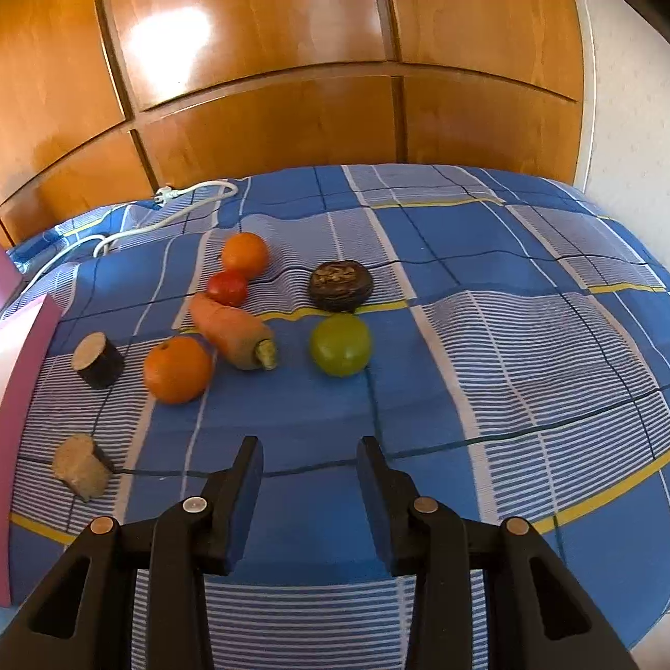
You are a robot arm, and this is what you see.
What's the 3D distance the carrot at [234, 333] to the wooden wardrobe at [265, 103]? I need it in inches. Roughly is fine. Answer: Straight line: 15in.
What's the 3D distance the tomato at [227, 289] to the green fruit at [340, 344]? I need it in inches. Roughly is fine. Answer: Straight line: 4in.
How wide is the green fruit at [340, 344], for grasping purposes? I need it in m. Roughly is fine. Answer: Close to 0.03m.
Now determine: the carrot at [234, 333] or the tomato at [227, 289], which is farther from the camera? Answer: The tomato is further away.
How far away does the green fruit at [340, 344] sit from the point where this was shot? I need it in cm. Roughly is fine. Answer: About 16cm from the camera.
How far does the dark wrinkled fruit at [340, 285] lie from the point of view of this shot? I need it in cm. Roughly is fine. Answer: The depth is 19cm.
